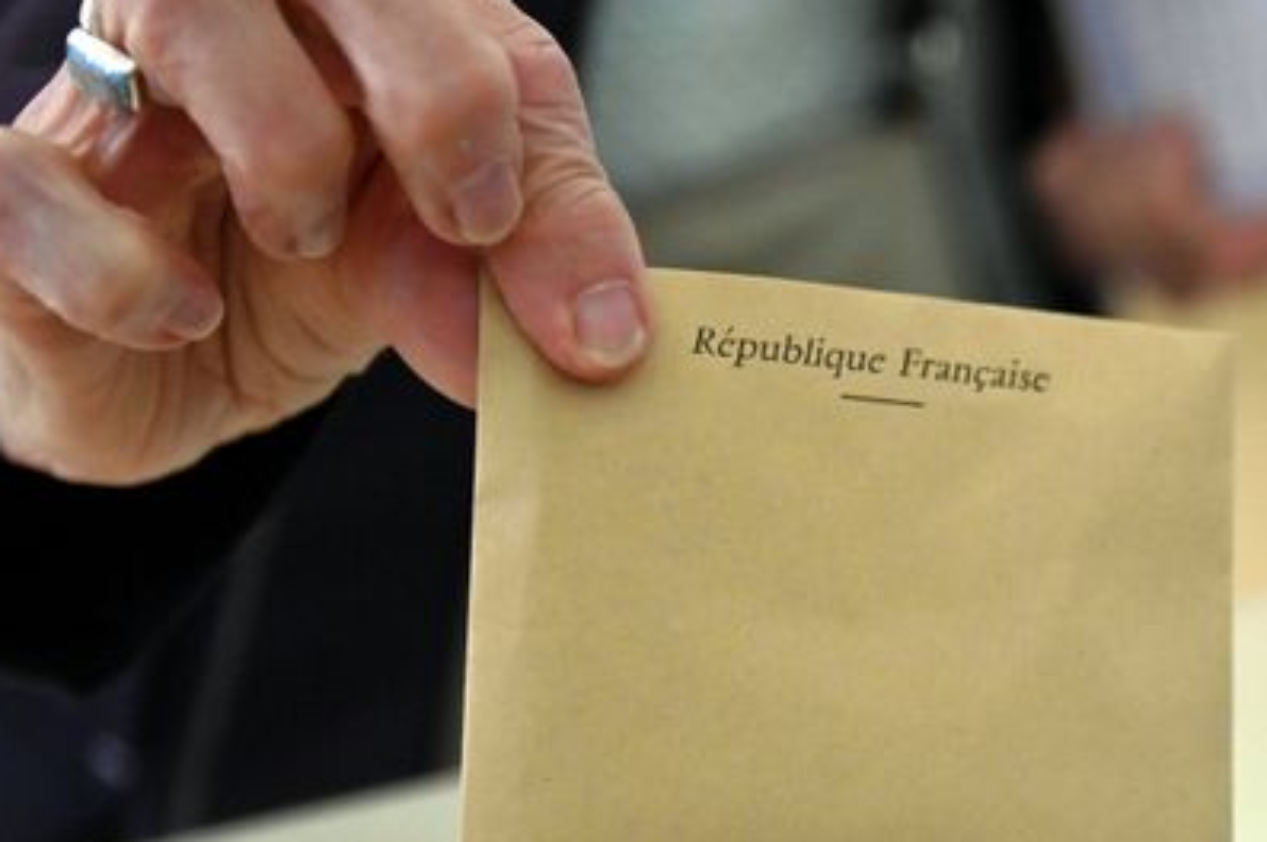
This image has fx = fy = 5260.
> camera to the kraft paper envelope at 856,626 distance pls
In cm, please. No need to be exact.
approx. 82 cm
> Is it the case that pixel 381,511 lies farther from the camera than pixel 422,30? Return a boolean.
true
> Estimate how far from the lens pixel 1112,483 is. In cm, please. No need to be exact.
approx. 82 cm
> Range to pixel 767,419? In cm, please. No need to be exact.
approx. 81 cm
